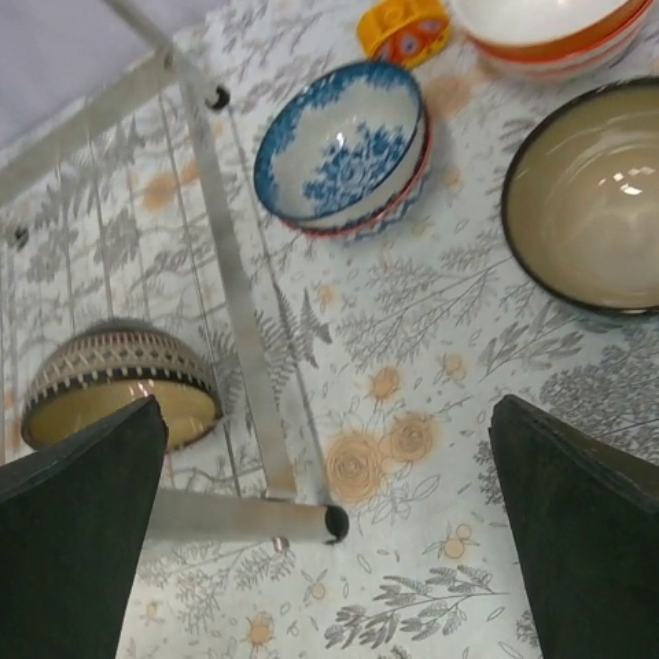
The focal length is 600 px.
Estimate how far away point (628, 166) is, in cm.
30.4
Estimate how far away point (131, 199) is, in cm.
54.8
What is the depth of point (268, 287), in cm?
44.4
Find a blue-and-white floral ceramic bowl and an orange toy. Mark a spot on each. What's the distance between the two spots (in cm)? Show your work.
Blue-and-white floral ceramic bowl: pixel (338, 157), depth ≈ 41.4 cm
Orange toy: pixel (402, 28), depth ≈ 40.5 cm
Gap in the image plane ≈ 9.7 cm
Depth gap = 41.4 - 40.5 = 0.9 cm
Distance = sqrt(gap in the image plane^2 + depth gap^2) = sqrt(9.7^2 + 0.9^2) = 9.7 cm
